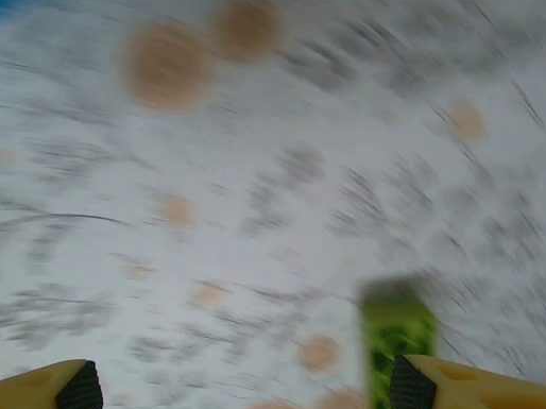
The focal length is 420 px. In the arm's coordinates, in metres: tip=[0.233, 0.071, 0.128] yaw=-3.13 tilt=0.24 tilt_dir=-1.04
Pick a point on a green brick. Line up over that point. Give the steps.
Green brick: pixel (398, 324)
Where the gripper would land: (269, 237)
Gap right in the image ≈ 0.060 m
Gap up in the image ≈ -0.035 m
Image right, in the arm's axes = (cos(yaw), sin(yaw)) = (cos(-3.13), sin(-3.13)) = (-1.000, -0.012)
Image up, in the arm's axes = (-sin(yaw), cos(yaw)) = (0.012, -1.000)
Move = gap right × image right + gap up × image up = 0.060 × (-1.000, -0.012) + (-0.035) × (0.012, -1.000) = (-0.060, 0.034) m
Goal = tip + move = (0.233, 0.071) + (-0.060, 0.034) = (0.173, 0.105) m
Length of the move = √((-0.060)² + 0.034²) = 0.069 m
Lined up already (within 0.02 m)? 0.069 ≥ 0.02, so no
